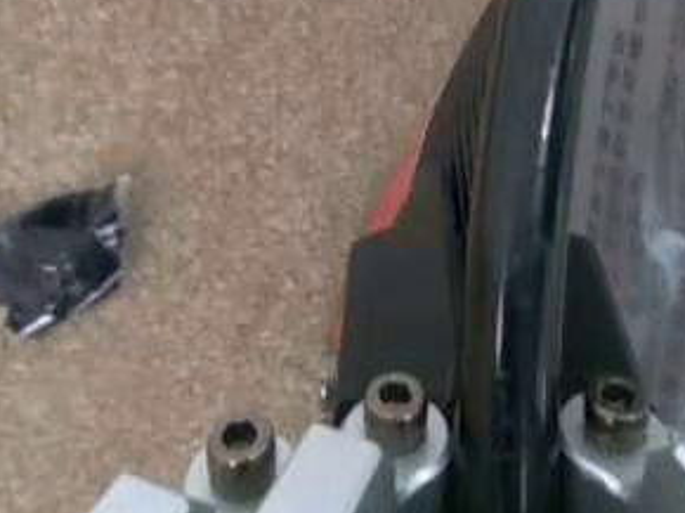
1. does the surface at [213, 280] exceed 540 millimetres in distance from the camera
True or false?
false
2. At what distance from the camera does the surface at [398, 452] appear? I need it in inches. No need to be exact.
Roughly 4 inches.
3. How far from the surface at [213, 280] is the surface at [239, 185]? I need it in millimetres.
33 millimetres or so.
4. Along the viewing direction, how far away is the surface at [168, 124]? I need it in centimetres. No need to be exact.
Somewhere near 34 centimetres.
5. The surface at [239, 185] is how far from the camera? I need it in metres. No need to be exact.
Roughly 0.34 metres from the viewpoint.
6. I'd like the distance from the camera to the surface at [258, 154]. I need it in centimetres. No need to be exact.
Its depth is about 35 centimetres.
